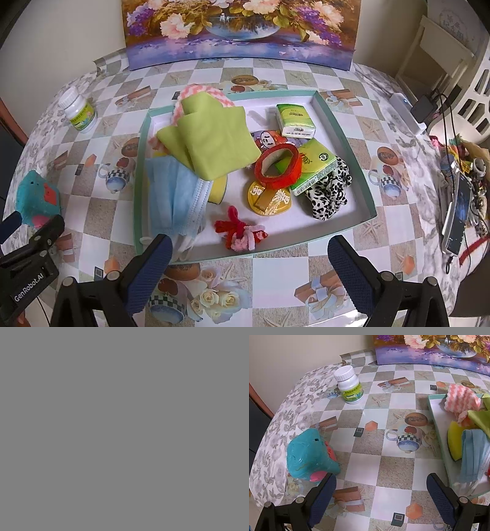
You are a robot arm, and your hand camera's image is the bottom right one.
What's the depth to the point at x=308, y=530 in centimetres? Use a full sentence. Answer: Along the camera's viewing axis, the point at x=308, y=530 is 4.4 centimeters out.
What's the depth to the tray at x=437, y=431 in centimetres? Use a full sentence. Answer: Along the camera's viewing axis, the tray at x=437, y=431 is 21.6 centimeters out.
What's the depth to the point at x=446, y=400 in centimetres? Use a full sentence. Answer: Along the camera's viewing axis, the point at x=446, y=400 is 24.5 centimeters out.
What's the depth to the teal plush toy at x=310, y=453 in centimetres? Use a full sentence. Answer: Along the camera's viewing axis, the teal plush toy at x=310, y=453 is 18.6 centimeters out.
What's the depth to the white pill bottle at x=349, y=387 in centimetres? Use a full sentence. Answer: Along the camera's viewing axis, the white pill bottle at x=349, y=387 is 29.6 centimeters out.
